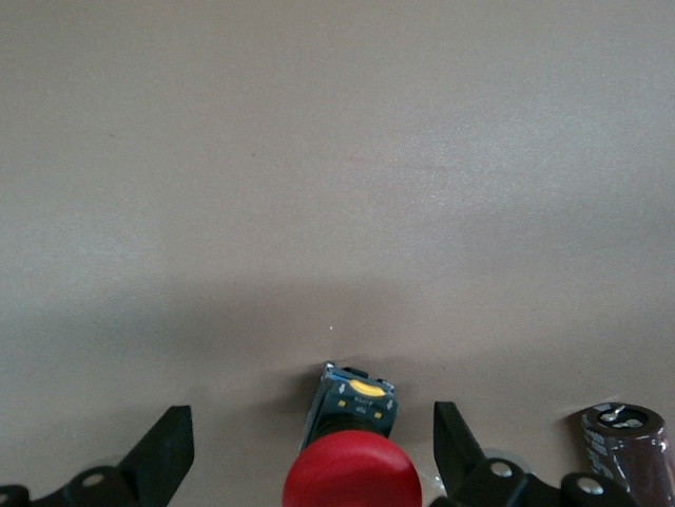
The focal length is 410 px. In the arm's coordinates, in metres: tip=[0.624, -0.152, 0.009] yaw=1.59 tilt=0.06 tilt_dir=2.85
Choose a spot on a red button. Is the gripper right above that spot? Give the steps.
Red button: at (347, 474)
Spot straight below the gripper: (315, 412)
Gap right in the picture ≈ 0.011 m
Gap up in the picture ≈ 0.002 m
Picture right, in the arm's axes = (cos(yaw), sin(yaw)) = (cos(1.59), sin(1.59)) = (-0.019, 1.000)
Picture up, in the arm's axes = (-sin(yaw), cos(yaw)) = (-1.000, -0.019)
Move = gap right × picture right + gap up × picture up = 0.011 × (-0.019, 1.000) + 0.002 × (-1.000, -0.019) = (-0.002, 0.011) m
New position = tip + move = (0.624, -0.152) + (-0.002, 0.011) = (0.622, -0.141) m
Length of the move = √((-0.002)² + 0.011²) = 0.011 m
Lined up (within 0.02 m)? 0.011 < 0.02, so yes
